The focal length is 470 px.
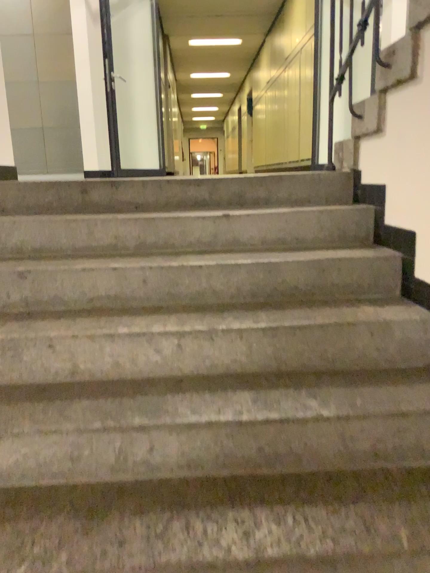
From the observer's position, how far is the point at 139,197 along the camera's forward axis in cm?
219

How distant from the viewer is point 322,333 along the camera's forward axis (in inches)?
61.0

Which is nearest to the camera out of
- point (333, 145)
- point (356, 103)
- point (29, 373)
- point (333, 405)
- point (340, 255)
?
point (333, 405)

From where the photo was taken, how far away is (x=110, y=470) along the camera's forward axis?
4.27 feet

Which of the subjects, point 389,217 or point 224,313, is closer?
point 224,313

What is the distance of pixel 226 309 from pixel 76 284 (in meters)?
0.58

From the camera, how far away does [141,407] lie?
131cm

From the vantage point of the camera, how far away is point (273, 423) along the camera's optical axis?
4.19 feet

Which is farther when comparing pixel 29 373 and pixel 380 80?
pixel 380 80

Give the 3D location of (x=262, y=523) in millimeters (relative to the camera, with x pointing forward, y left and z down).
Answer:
(1114, -113, 574)

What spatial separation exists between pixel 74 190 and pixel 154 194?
18.0 inches

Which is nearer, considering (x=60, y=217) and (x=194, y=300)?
(x=194, y=300)

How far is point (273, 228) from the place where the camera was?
79.1 inches

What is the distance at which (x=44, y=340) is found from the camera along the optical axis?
151 centimetres

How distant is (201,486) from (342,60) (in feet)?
6.16

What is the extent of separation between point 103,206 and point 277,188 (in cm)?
82

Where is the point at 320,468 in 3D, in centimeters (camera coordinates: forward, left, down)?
(130, -29, 52)

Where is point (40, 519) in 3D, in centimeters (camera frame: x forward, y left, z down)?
(113, 42, 57)

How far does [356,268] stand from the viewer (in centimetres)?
180

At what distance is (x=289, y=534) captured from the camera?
3.59 feet

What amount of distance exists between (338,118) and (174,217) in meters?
0.99

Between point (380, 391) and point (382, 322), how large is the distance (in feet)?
0.92

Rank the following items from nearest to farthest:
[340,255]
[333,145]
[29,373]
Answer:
[29,373]
[340,255]
[333,145]
